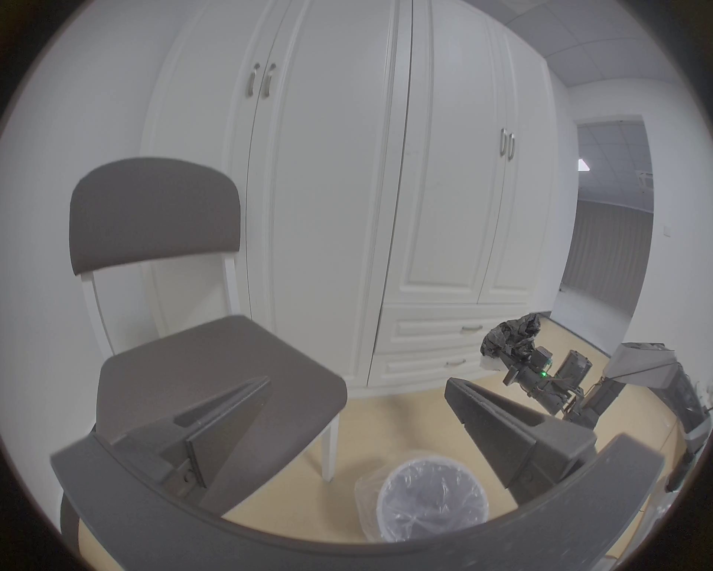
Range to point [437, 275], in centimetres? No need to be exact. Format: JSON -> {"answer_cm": 60}
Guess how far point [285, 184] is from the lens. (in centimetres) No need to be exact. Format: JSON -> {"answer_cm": 43}
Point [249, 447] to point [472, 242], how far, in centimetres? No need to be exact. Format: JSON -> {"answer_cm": 74}
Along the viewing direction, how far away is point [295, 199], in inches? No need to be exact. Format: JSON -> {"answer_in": 18}
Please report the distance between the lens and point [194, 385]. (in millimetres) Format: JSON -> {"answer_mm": 222}
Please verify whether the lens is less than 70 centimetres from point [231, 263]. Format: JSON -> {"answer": true}
